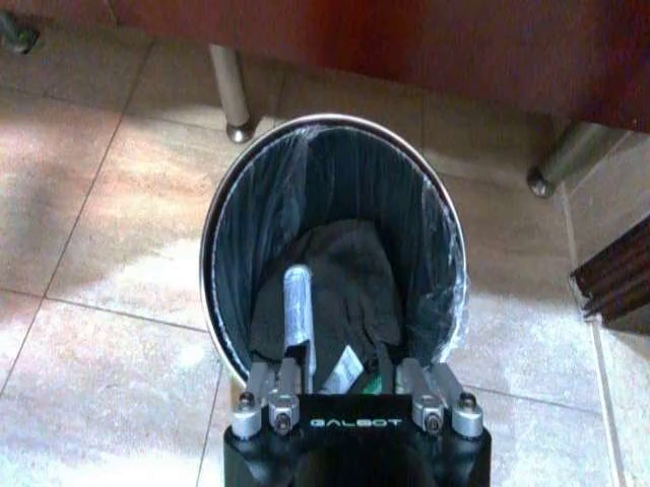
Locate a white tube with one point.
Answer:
(297, 305)

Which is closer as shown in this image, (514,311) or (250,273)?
(250,273)

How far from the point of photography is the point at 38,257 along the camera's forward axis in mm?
560

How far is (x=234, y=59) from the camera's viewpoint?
556mm

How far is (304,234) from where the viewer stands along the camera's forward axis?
478 mm

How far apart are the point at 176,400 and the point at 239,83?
41.1 cm

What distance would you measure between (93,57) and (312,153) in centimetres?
64.2

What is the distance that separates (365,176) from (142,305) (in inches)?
15.84

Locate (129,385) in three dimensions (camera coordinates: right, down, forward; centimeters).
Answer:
(-30.2, 15.2, 49.9)

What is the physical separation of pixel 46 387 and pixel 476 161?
2.628ft

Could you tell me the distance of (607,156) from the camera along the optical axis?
548mm

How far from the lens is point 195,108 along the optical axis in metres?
0.680

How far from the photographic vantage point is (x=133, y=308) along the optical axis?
53.9 centimetres

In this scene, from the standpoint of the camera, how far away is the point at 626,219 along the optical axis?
0.504 m

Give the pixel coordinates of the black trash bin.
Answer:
(229,253)

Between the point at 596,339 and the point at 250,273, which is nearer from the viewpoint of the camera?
the point at 250,273

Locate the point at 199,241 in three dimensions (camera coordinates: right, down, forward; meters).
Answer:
(-0.227, -0.013, 0.583)

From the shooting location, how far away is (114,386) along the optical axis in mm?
498
